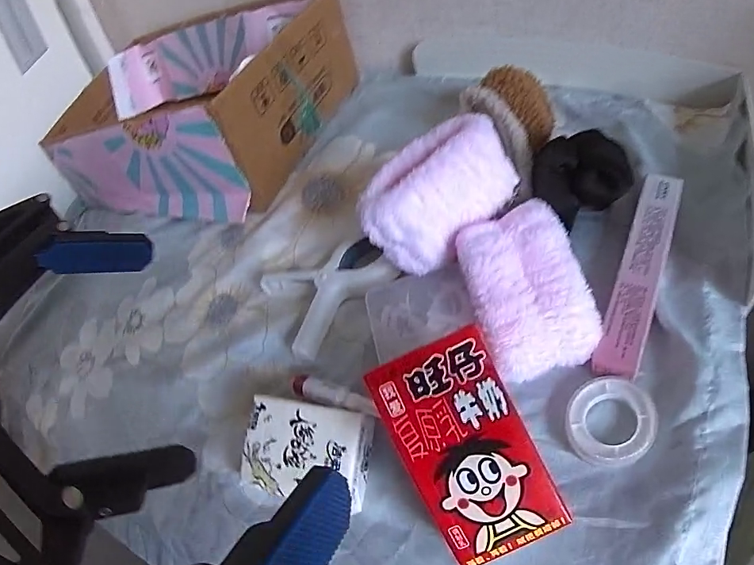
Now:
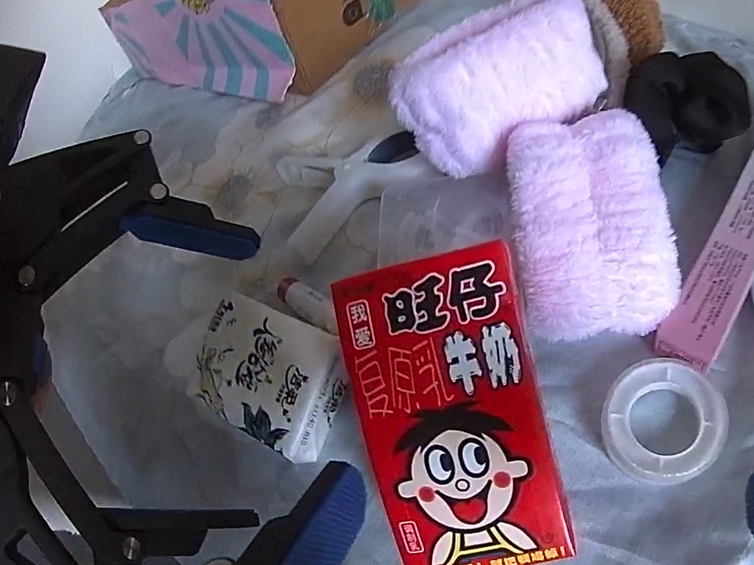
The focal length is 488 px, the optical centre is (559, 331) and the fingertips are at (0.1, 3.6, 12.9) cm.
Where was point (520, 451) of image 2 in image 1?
[519, 459]
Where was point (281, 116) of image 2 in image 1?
[244, 235]
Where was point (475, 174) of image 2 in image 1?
[433, 270]
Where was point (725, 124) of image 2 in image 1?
[614, 188]
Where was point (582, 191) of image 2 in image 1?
[518, 272]
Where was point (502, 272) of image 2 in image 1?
[480, 344]
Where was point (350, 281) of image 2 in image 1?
[377, 371]
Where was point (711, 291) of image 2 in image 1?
[625, 321]
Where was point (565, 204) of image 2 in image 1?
[508, 283]
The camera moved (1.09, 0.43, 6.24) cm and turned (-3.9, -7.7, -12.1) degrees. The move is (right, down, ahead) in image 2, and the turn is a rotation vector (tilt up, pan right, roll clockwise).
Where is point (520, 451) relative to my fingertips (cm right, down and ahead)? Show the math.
Same point in image 1: (519, 459)
Lens distortion: small
Without the rotation = (519, 459) rotated by (3.9, 7.7, 12.1) degrees = (562, 420)
Disparity in x = 562 - 520 = 42 px
Pixels from centre = 562 - 559 = 3 px
Depth = (focal length × move right - pixels from centre × move ahead) / disparity = (488 × 1.09 - 3 × 6.24) / 42 = (531.92 - 18.72) / 42 = 513.2 / 42 = 12.2 cm
Right of the camera = (x - centre x) × depth / focal length = (520 - 559) × 12.2 / 488 = -1.0 cm
Down from the camera = (y - centre y) × depth / focal length = (451 - 331) × 12.2 / 488 = 3.0 cm
From the fingertips = (right, down, depth) - fingertips = (-1.0, 3.0, 12.2) - (0.1, 3.6, 12.9) = (-1.1, -0.6, -0.7) cm
Between the fingers? yes
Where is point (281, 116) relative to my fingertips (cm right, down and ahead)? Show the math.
Same point in image 1: (244, 235)
Lens distortion: large, but it has little effect on this depth
Without the rotation = (244, 235) rotated by (3.9, 7.7, 12.1) degrees = (353, 154)
Disparity in x = 353 - 281 = 72 px
Pixels from centre = 353 - 559 = -206 px
Depth = (focal length × move right - pixels from centre × move ahead) / disparity = (488 × 1.09 - (-206) × 6.24) / 72 = (531.92 - (-1285.44)) / 72 = 1817.36 / 72 = 25.2 cm
Right of the camera ≈ -17.7 cm
Down from the camera ≈ -13.7 cm
From the fingertips = (right, down, depth) - fingertips = (-17.7, -13.7, 25.2) - (0.1, 3.6, 12.9) = (-17.8, -17.3, 12.3) cm
Between the fingers? no
